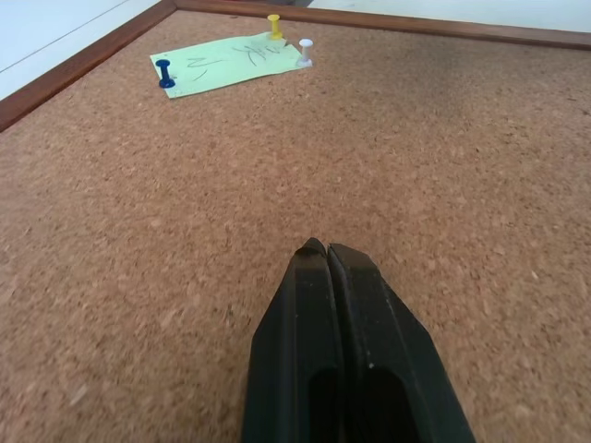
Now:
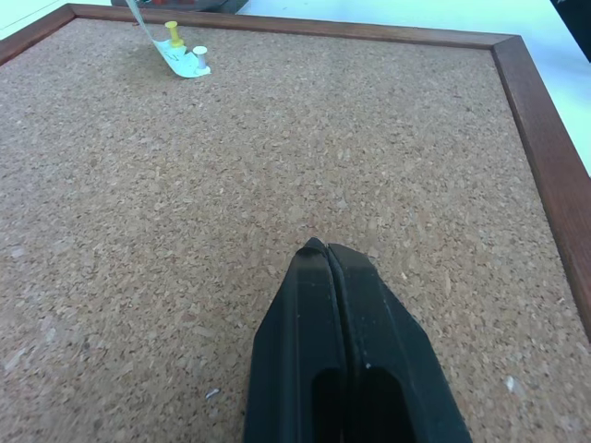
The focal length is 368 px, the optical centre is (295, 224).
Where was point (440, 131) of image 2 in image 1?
[557, 134]
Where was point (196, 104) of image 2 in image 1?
[302, 95]
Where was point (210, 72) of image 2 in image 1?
[312, 65]
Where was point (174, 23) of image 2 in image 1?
[277, 16]
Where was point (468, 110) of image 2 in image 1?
[585, 113]
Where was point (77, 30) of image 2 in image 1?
[179, 22]
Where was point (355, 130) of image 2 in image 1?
[465, 128]
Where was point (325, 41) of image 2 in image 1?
[423, 38]
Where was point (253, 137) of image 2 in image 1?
[363, 129]
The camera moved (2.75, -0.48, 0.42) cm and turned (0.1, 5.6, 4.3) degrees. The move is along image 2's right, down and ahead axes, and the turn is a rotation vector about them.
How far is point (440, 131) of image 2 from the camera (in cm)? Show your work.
Match in image 1: (557, 134)
Lens distortion: small
With the camera's turn undone = (557, 134) rotated by (-0.1, -5.6, -4.3) degrees = (499, 123)
Disparity in x = 499 − 440 = 59 px
Pixels from centre = 499 − 295 = 204 px
Depth = (focal length × move right − pixels from centre × move ahead) / disparity = (368 × 2.75 − 204 × 0.42) / 59 = (1012 − 85.68) / 59 = 926.32 / 59 = 15.7 cm
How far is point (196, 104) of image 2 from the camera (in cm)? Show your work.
Match in image 1: (302, 95)
Lens distortion: small
With the camera's turn undone = (302, 95) rotated by (-0.1, -5.6, -4.3) degrees = (256, 96)
Disparity in x = 256 − 196 = 60 px
Pixels from centre = 256 − 295 = -39 px
Depth = (focal length × move right − pixels from centre × move ahead) / disparity = (368 × 2.75 − (-39) × 0.42) / 60 = (1012 − (-16.38)) / 60 = 1028.38 / 60 = 17.1 cm
